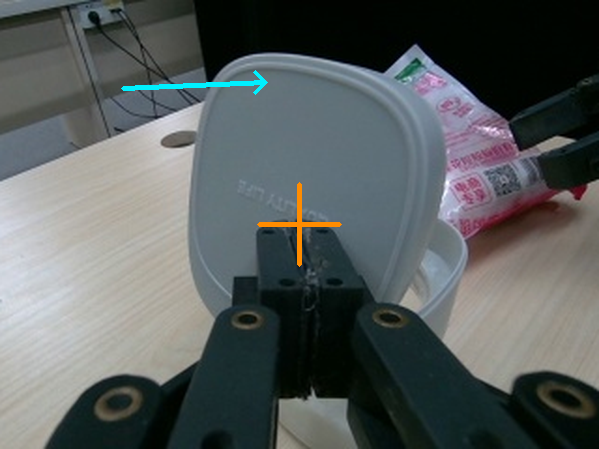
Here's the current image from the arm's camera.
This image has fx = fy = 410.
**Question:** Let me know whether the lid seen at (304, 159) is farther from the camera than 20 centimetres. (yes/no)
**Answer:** No.

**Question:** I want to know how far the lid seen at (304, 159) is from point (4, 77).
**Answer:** Roughly 164.3 centimetres.

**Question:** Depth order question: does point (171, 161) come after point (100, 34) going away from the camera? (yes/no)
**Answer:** No.

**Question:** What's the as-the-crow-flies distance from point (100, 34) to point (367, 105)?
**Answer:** Roughly 166.6 centimetres.

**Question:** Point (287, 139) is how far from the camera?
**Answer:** Roughly 11.8 centimetres.

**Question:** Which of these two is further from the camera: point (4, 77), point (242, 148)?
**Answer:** Point (4, 77).

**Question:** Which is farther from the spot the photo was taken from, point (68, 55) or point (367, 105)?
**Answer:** Point (68, 55).

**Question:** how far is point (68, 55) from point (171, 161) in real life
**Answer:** Roughly 130.0 centimetres.

